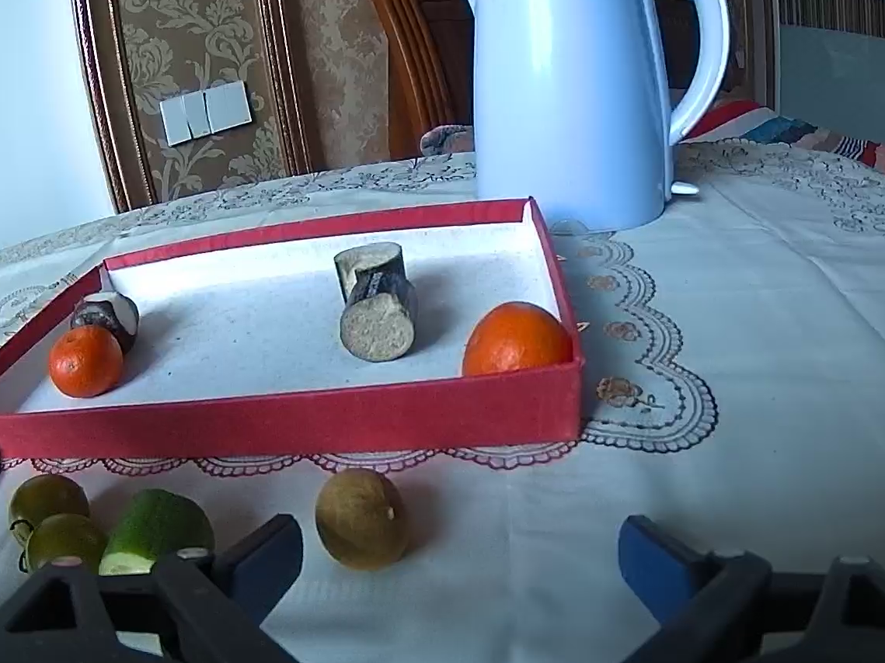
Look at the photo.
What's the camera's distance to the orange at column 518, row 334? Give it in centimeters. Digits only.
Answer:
20.2
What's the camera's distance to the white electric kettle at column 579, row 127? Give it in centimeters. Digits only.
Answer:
36.8
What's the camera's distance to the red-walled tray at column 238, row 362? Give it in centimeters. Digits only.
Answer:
28.2
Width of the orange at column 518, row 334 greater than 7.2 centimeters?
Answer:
No.
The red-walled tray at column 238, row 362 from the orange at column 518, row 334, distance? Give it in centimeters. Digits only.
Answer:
15.6
